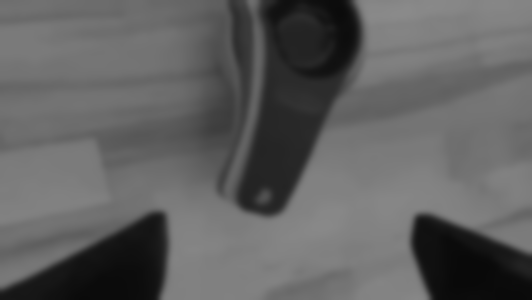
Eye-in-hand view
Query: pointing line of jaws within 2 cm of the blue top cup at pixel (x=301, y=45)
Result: No
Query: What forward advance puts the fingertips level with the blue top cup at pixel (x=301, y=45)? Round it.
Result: Looks like 13 cm.
